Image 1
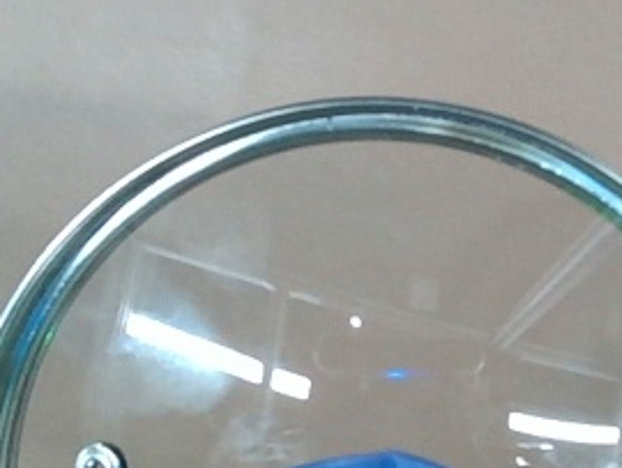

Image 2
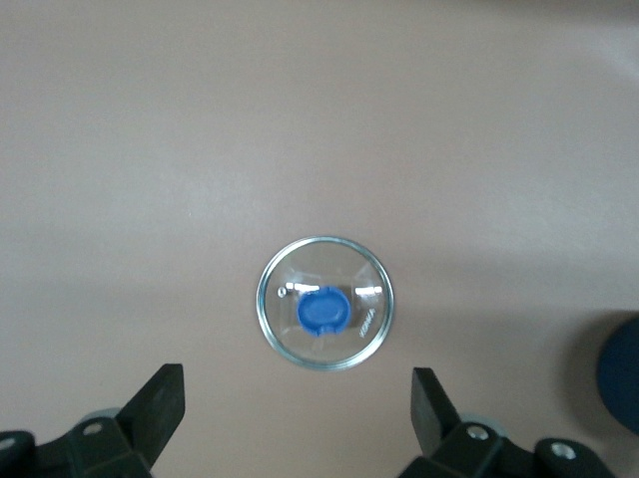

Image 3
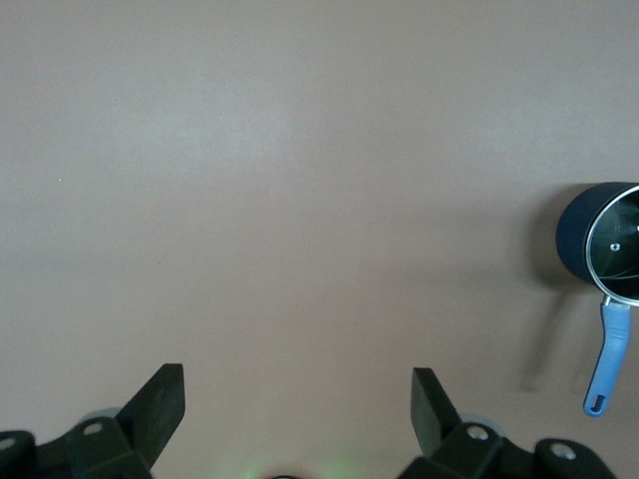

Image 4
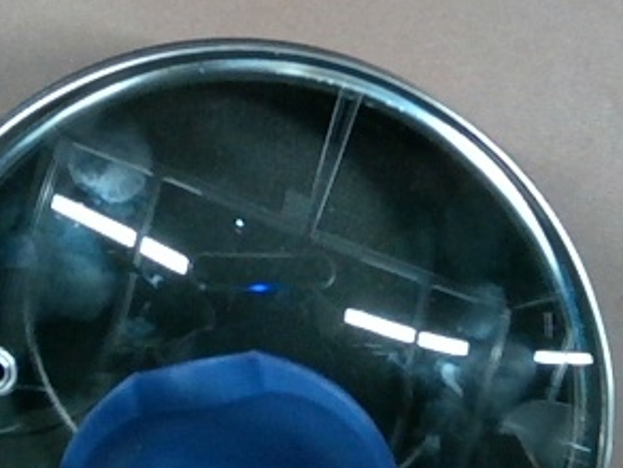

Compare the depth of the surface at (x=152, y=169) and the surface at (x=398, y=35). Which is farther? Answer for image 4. The surface at (x=398, y=35).
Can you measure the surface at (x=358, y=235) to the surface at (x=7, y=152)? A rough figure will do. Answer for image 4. 0.10 metres.
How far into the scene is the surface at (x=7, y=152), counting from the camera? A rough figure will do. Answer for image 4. 0.19 metres.
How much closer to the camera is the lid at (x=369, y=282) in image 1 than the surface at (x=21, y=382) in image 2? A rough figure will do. 0.09 metres.
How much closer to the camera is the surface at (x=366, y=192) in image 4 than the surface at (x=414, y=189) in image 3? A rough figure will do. 0.36 metres.
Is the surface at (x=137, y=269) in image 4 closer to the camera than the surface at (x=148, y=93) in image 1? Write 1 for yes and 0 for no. 1
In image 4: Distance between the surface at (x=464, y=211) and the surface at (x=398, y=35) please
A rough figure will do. 0.07 metres.
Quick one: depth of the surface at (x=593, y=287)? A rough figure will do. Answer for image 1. 0.41 metres.
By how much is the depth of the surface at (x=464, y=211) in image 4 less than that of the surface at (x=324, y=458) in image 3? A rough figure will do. 0.47 metres.
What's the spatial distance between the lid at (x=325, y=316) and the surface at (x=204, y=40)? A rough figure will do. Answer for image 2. 0.38 metres.
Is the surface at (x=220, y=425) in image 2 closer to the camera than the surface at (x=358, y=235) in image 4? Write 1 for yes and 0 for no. 0
